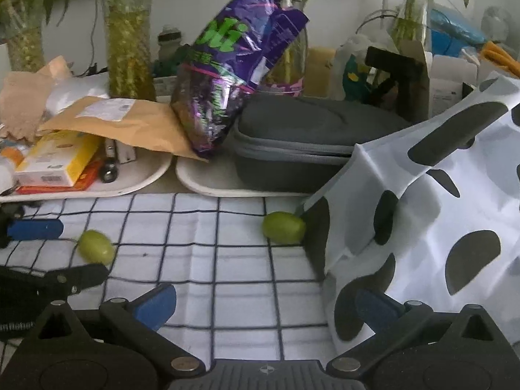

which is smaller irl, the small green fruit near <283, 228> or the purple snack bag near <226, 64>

small green fruit

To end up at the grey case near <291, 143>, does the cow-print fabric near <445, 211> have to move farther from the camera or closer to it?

farther

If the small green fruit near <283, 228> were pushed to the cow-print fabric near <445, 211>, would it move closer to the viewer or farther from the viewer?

closer

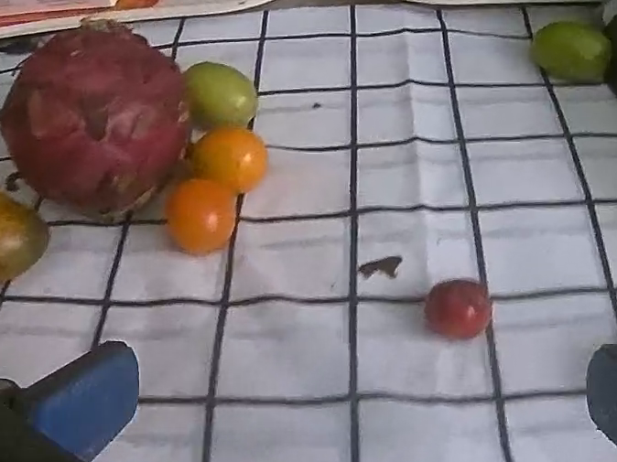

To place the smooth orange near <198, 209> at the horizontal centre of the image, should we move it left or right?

right

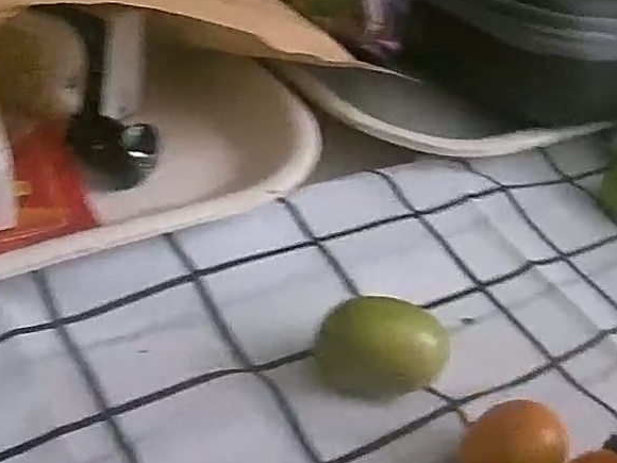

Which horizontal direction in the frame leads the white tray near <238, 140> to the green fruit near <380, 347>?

right

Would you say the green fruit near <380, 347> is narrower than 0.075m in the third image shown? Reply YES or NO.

YES

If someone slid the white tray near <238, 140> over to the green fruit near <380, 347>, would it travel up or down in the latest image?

down

